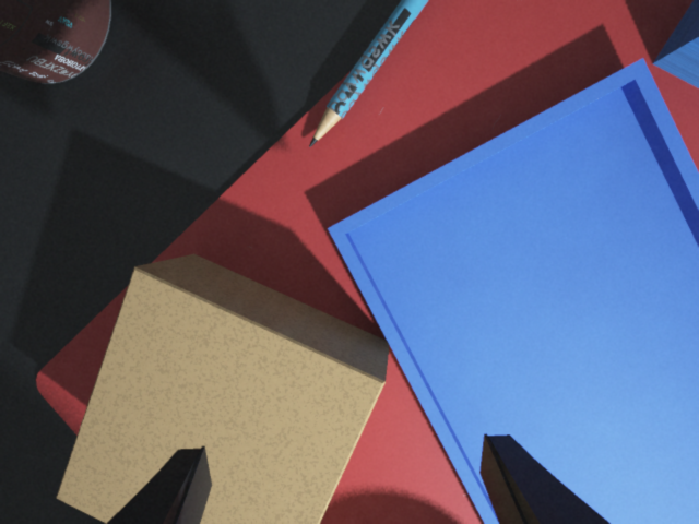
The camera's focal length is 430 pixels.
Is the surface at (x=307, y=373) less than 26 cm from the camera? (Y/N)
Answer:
Y
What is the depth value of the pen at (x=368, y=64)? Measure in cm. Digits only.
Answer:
17.5
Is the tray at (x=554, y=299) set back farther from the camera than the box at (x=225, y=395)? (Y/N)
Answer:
Y
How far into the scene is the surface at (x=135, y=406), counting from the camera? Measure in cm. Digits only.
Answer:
16.4
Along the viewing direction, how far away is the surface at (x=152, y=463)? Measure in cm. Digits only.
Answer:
16.6
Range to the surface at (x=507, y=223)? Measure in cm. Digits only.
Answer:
18.1
